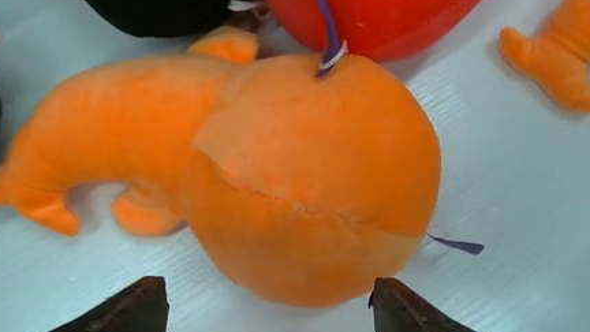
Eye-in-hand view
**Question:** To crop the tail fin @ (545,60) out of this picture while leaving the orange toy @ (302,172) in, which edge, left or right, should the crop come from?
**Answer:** Right.

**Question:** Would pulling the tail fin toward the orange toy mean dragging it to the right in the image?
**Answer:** No.

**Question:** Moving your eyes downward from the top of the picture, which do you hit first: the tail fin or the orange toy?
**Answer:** The tail fin.

